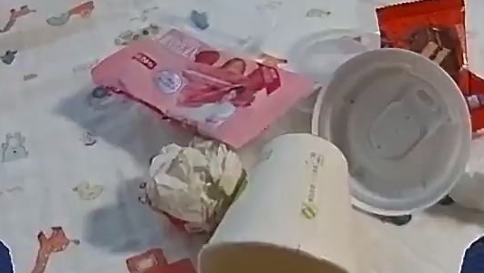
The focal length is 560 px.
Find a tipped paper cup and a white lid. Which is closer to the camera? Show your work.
Tipped paper cup: pixel (279, 241), depth ≈ 23.1 cm
White lid: pixel (393, 132), depth ≈ 31.8 cm
Compare the depths: 23.1 < 31.8
Closer: tipped paper cup
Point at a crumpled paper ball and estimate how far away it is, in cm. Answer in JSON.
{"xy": [194, 182], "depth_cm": 27.6}
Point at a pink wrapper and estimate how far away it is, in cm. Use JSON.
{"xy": [203, 87], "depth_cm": 35.8}
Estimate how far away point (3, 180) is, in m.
0.346
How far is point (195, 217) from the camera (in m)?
0.281
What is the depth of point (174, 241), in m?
0.307
